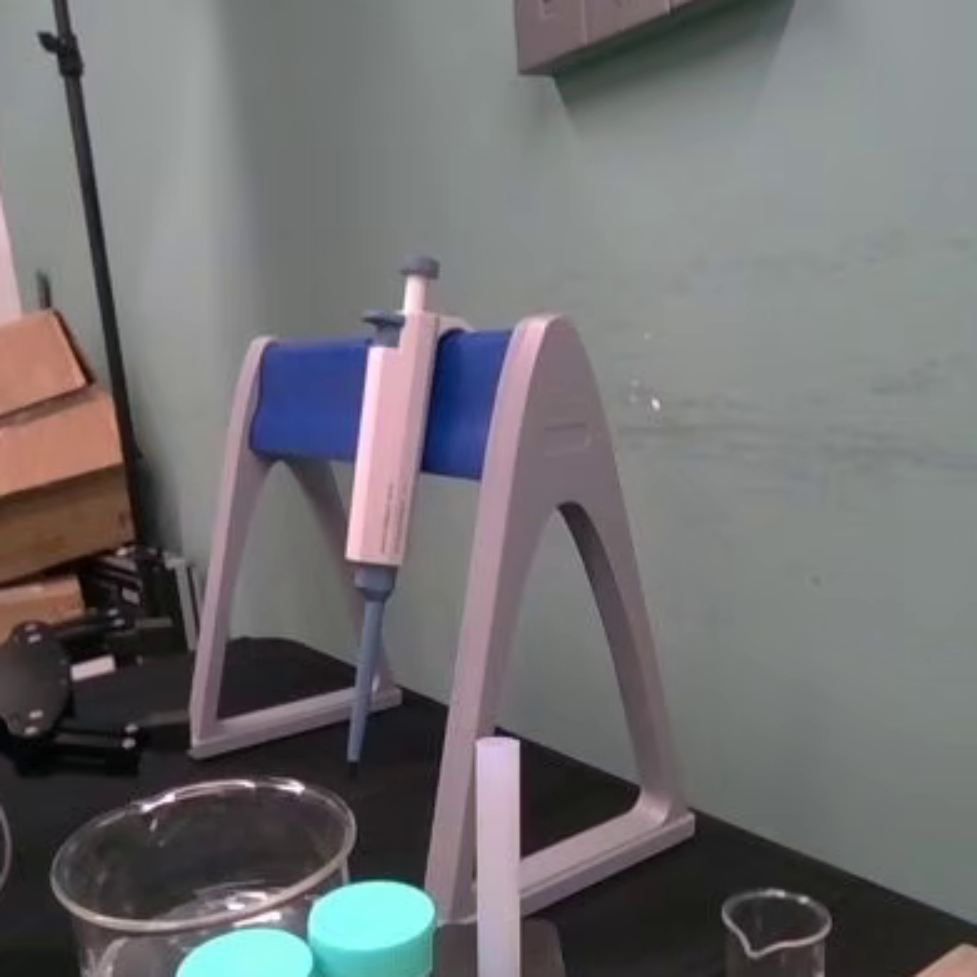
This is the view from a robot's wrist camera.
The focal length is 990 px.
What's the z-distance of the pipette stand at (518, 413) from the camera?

~0.409 m.

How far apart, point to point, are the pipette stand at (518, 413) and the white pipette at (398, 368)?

~0.074 m.

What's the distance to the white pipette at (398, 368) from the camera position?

~0.454 m.

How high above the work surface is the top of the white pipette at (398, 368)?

~0.269 m.

